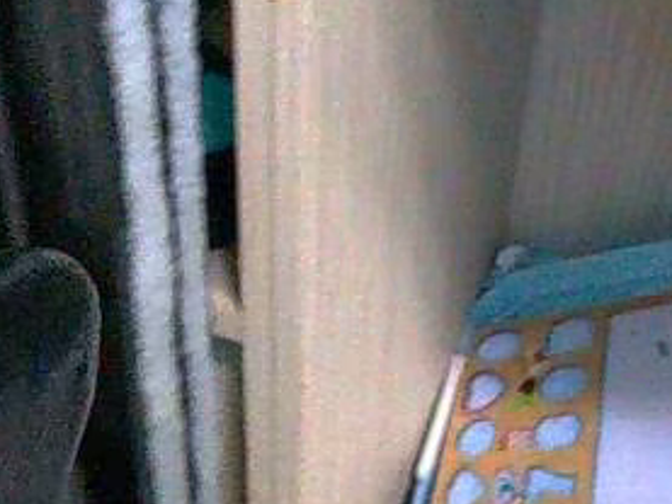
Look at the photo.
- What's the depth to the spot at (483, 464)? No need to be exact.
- around 24 in
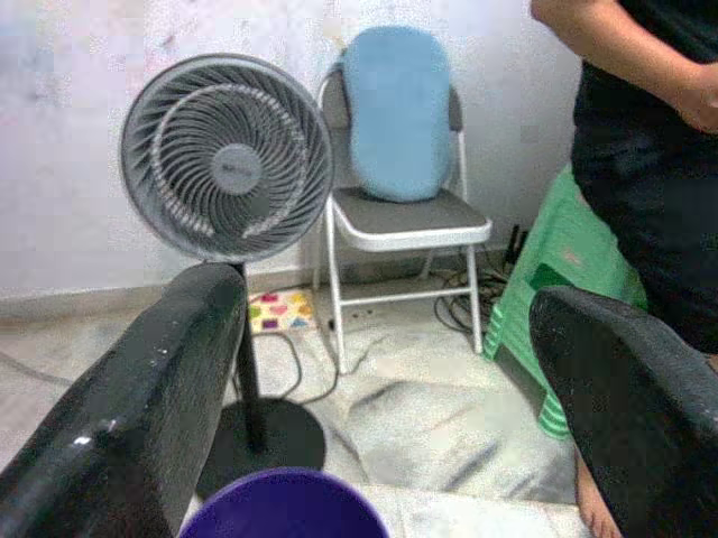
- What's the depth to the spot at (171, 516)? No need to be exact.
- around 3 in
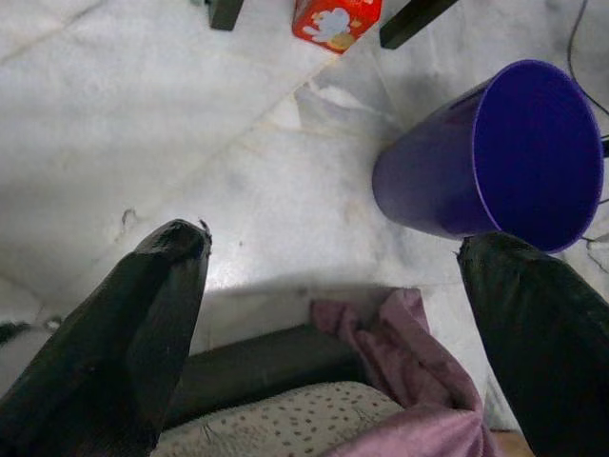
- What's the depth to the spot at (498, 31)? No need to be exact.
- around 35 in
